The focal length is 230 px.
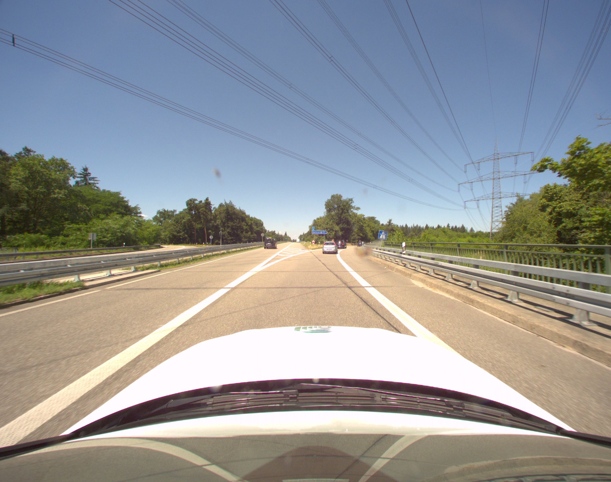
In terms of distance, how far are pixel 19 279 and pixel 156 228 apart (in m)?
57.5

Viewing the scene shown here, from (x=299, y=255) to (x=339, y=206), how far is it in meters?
53.4

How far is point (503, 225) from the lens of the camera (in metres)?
27.8

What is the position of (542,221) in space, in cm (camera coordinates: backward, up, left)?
(-2313, 181, -2359)

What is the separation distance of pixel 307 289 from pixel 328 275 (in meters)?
3.03

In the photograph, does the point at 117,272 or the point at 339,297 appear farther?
the point at 117,272

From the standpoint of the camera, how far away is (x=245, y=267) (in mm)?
12914

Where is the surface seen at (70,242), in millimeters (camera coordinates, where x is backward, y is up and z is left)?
(-34113, -448, 35704)

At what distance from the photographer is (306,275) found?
400 inches

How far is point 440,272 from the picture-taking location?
359 inches

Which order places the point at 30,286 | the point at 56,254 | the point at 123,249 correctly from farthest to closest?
the point at 123,249 → the point at 56,254 → the point at 30,286

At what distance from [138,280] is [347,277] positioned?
26.6 feet

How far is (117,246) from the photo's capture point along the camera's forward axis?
125ft

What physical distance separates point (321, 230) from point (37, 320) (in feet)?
178

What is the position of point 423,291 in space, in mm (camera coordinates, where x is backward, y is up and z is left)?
(-6814, -1520, -3378)

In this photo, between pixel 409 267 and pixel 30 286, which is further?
pixel 409 267

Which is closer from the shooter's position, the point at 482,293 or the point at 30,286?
the point at 482,293

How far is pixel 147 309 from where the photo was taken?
5.16m

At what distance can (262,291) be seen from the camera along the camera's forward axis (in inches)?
268

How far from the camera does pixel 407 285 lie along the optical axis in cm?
759

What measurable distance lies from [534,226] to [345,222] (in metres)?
50.4

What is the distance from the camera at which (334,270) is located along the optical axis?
11.8 m

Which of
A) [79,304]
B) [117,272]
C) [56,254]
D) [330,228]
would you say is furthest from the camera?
[330,228]
